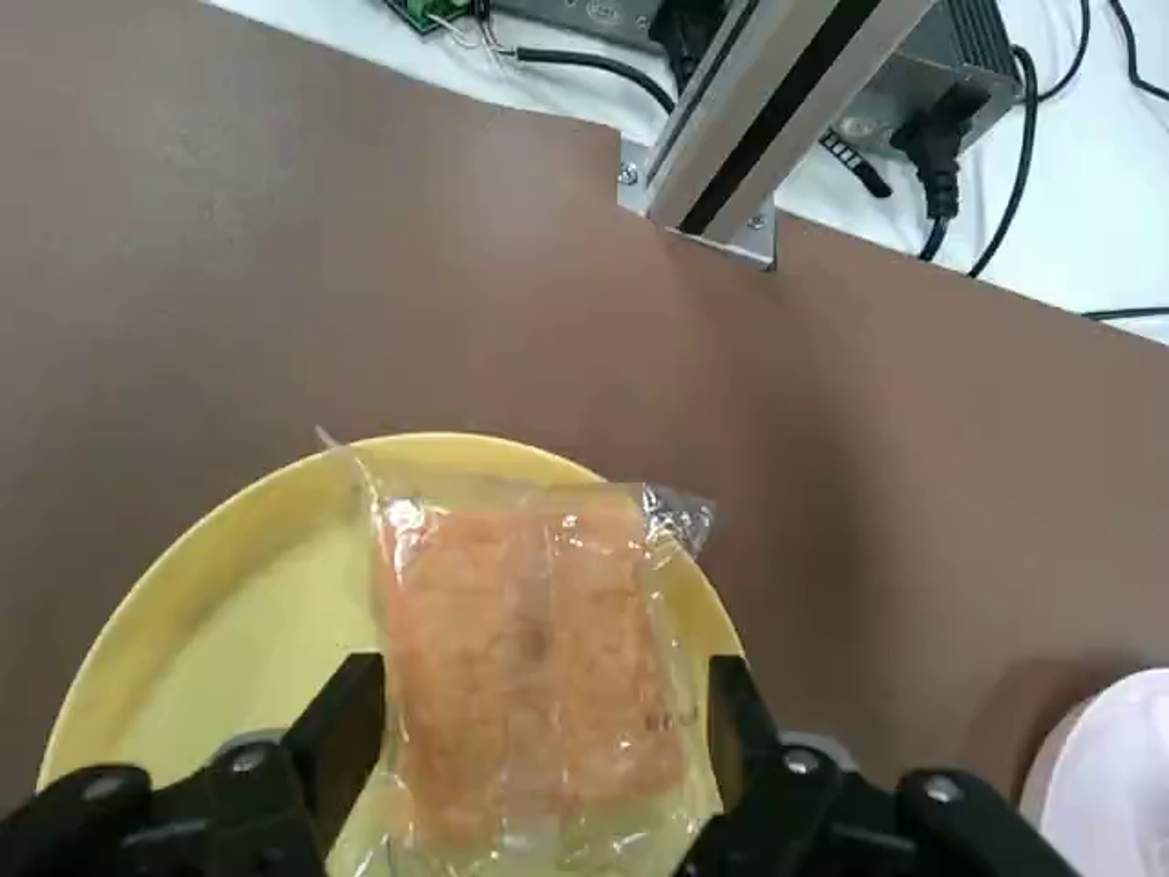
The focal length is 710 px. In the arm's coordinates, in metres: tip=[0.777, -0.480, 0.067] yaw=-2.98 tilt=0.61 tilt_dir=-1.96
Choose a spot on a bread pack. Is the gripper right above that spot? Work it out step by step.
Bread pack: pixel (530, 623)
Where the gripper would land: (533, 682)
Offset right in the picture ≈ -0.001 m
Offset up in the picture ≈ 0.013 m
Picture right, in the arm's axes = (cos(yaw), sin(yaw)) = (cos(-2.98), sin(-2.98)) = (-0.987, -0.161)
Picture up, in the arm's axes = (-sin(yaw), cos(yaw)) = (0.161, -0.987)
Move = offset right × picture right + offset up × picture up = -0.001 × (-0.987, -0.161) + 0.013 × (0.161, -0.987) = (0.003, -0.013) m
Target = tip + move = (0.777, -0.480) + (0.003, -0.013) = (0.780, -0.493) m
Distance to move = √(0.003² + (-0.013)²) = 0.013 m
Lined up (within 0.02 m)? 0.013 < 0.02, so yes
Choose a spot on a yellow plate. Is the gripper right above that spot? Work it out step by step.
Yellow plate: pixel (201, 623)
Where the gripper would land: (533, 682)
Offset right in the picture ≈ -0.080 m
Offset up in the picture ≈ 0.015 m
Picture right, in the arm's axes = (cos(yaw), sin(yaw)) = (cos(-2.98), sin(-2.98)) = (-0.987, -0.161)
Picture up, in the arm's axes = (-sin(yaw), cos(yaw)) = (0.161, -0.987)
Move = offset right × picture right + offset up × picture up = -0.080 × (-0.987, -0.161) + 0.015 × (0.161, -0.987) = (0.081, -0.002) m
Target = tip + move = (0.777, -0.480) + (0.081, -0.002) = (0.858, -0.482) m
Distance to move = √(0.081² + (-0.002)²) = 0.081 m
Lined up (within 0.02 m)? 0.081 ≥ 0.02, so no
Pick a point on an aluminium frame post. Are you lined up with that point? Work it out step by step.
Aluminium frame post: pixel (768, 108)
Where the gripper would land: (533, 682)
Offset right in the picture ≈ 0.067 m
Offset up in the picture ≈ 0.179 m
Picture right, in the arm's axes = (cos(yaw), sin(yaw)) = (cos(-2.98), sin(-2.98)) = (-0.987, -0.161)
Picture up, in the arm's axes = (-sin(yaw), cos(yaw)) = (0.161, -0.987)
Move = offset right × picture right + offset up × picture up = 0.067 × (-0.987, -0.161) + 0.179 × (0.161, -0.987) = (-0.037, -0.187) m
Target = tip + move = (0.777, -0.480) + (-0.037, -0.187) = (0.740, -0.667) m
Distance to move = √((-0.037)² + (-0.187)²) = 0.191 m
Lined up (within 0.02 m)? 0.191 ≥ 0.02, so no
